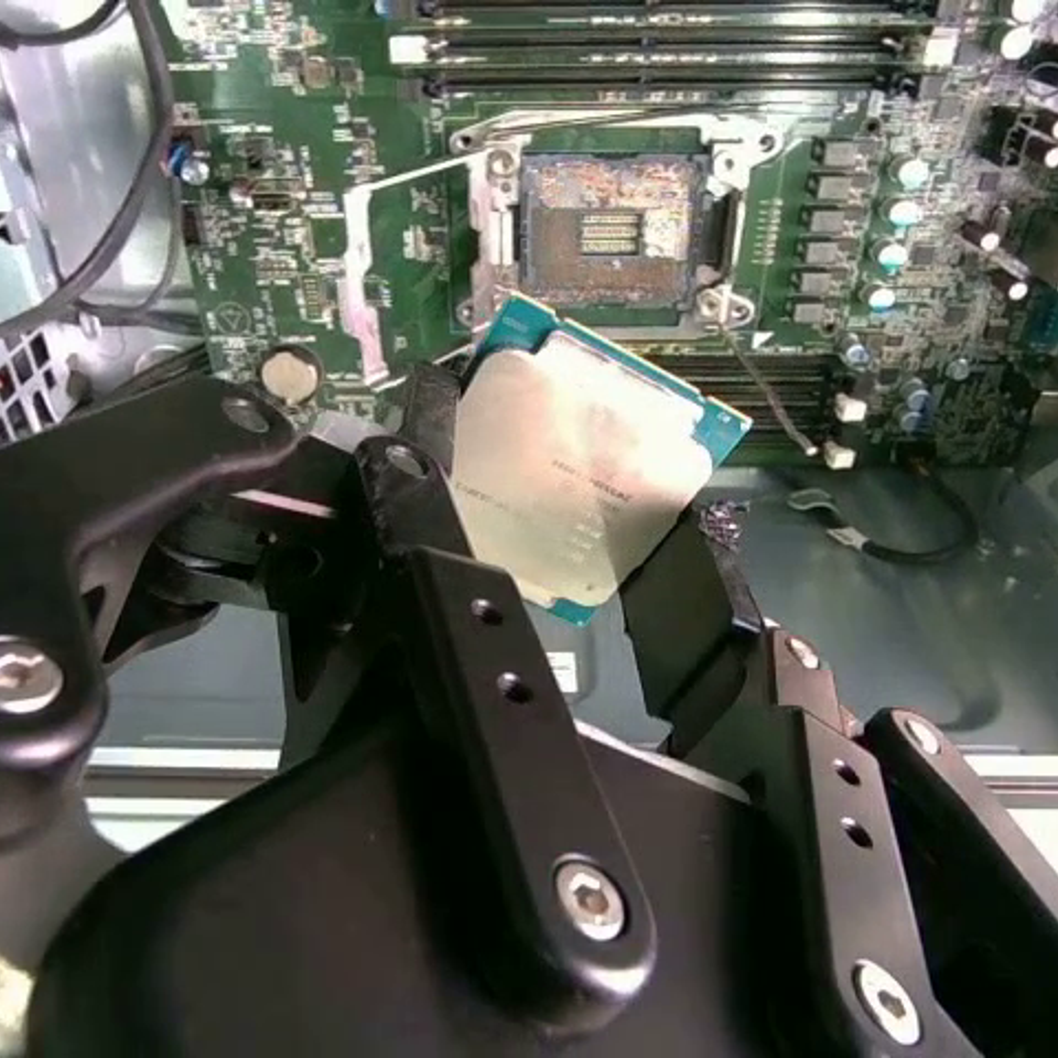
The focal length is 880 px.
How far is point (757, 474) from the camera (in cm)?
33.9
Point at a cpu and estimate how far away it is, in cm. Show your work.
Position in the image: (583, 463)
Edge pixels: (456, 408), (671, 526)
Span in pixels = √((671 - 456)² + (526 - 408)²) = 245 px
Physical span ≈ 4.2 cm
Depth = focal length × physical span / span in pixels = 880 × 4.2 / 245 = 15.1 cm
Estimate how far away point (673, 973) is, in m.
0.068
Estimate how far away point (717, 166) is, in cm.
27.0
